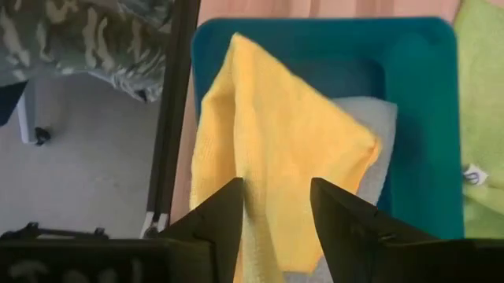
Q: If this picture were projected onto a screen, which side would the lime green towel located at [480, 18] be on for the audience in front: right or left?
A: right
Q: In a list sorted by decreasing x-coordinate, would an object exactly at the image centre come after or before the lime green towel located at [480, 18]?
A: after
